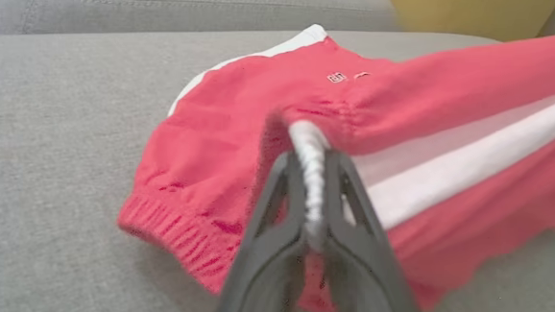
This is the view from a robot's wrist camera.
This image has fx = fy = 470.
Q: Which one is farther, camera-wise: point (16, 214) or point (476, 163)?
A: point (16, 214)
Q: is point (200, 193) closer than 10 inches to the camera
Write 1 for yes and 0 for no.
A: 1
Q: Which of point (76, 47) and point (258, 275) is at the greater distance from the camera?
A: point (76, 47)
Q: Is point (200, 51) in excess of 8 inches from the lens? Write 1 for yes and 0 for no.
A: 1
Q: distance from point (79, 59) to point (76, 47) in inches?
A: around 0.7 inches
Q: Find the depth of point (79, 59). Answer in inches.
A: around 12.2 inches
